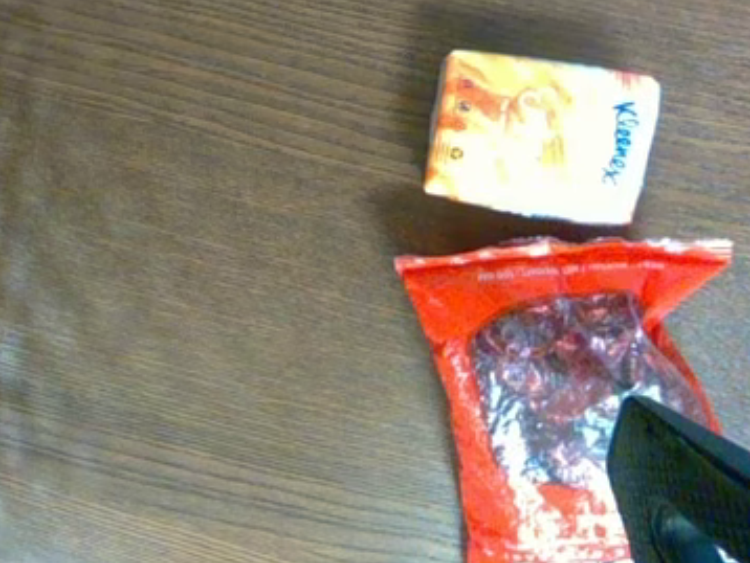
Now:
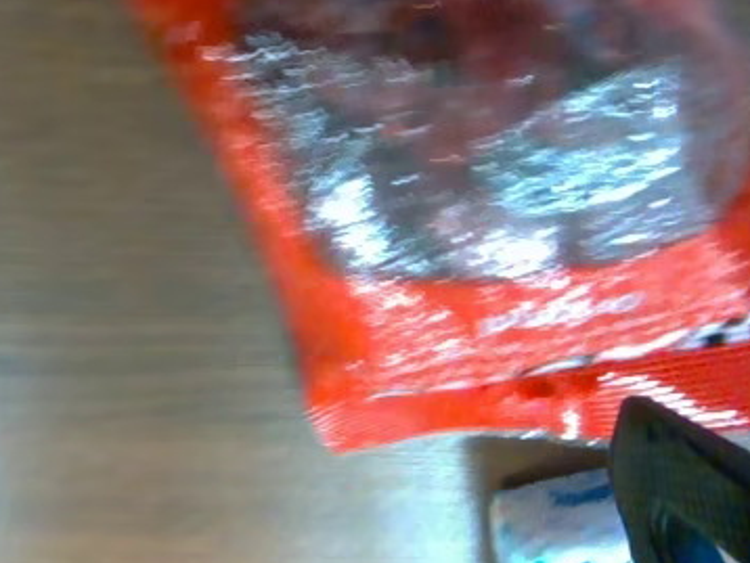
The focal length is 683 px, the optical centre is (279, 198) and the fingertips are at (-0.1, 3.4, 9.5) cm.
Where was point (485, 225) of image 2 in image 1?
[577, 456]
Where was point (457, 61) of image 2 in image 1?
[564, 374]
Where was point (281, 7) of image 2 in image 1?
[492, 342]
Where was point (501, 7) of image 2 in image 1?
[582, 355]
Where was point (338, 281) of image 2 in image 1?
[502, 476]
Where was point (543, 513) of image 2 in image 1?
out of view
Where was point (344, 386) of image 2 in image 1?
[495, 555]
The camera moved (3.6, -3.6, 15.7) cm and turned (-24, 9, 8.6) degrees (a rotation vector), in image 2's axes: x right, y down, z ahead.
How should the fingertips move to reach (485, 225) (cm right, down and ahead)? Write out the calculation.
Match in image 1: (577, 456)
Lens distortion: small
Corrected for the turn = (577, 456) rotated by (24, -9, -8.6) degrees = (455, 119)
Parallax in y = 119 - 225 = -106 px
Pixels from centre = 119 - 198 = -79 px
Depth = (focal length * move down - pixels from centre * move ahead) / parallax = (683 * (-3.6) - (-79) * 15.7) / (-106) = (-2458.8 - (-1240.3)) / (-106) = -1218.5 / (-106) = 11.5 cm
Right of the camera = (x - centre x) * depth / focal length = (485 - 279) * 11.5 / 683 = 3.5 cm
Down from the camera = (y - centre y) * depth / focal length = (225 - 198) * 11.5 / 683 = 0.5 cm
From the fingertips = (right, down, depth) - fingertips = (3.5, 0.5, 11.5) - (-0.1, 3.4, 9.5) = (3.6, -2.9, 2.0) cm
Between the fingers? no
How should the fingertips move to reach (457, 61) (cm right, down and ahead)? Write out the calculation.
Match in image 1: (564, 374)
Lens distortion: small, but there's too little parallax to triangulate reliably
Depth: about 10.2 cm
Right of the camera = (x - centre x) * depth / focal length = (457 - 279) * 10.2 / 683 = 2.7 cm
Down from the camera = (y - centre y) * depth / focal length = (61 - 198) * 10.2 / 683 = -2.0 cm
From the fingertips = (right, down, depth) - fingertips = (2.7, -2.0, 10.2) - (-0.1, 3.4, 9.5) = (2.8, -5.4, 0.7) cm
Between the fingers? no
